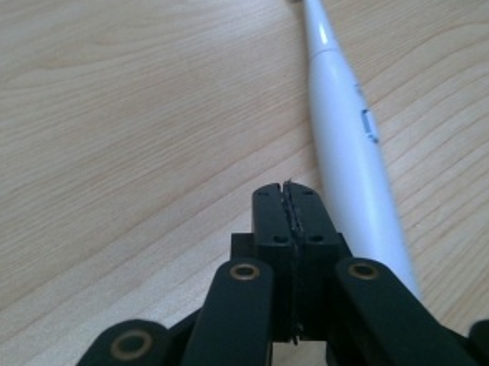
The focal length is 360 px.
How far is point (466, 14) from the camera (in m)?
0.198
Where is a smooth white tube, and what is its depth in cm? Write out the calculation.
Location: (358, 197)
Endpoints: (318, 156), (376, 141)
Apparent size = √((376 − 318)² + (156 − 141)²) = 60 px
Real size ≈ 2.3 cm
Depth = focal length × real size ÷ apparent size = 360 × 2.3 ÷ 60 = 13.8 cm
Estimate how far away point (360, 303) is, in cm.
6.3
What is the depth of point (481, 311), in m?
0.134
